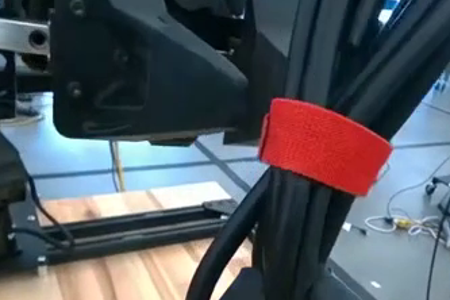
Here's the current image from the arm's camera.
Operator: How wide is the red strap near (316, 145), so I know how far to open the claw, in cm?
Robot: approx. 1.3 cm
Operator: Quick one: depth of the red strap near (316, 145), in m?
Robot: approx. 0.087 m
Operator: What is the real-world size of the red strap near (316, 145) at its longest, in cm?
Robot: approx. 2.6 cm
